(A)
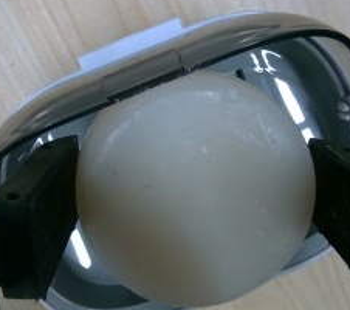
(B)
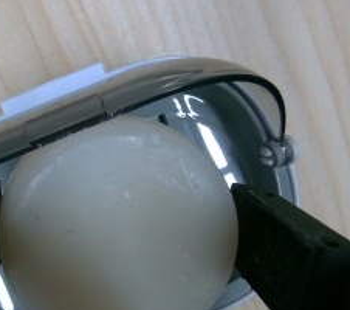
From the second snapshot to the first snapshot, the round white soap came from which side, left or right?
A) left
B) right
A
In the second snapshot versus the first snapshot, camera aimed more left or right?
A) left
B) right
B
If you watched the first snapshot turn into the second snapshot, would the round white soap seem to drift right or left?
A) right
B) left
B
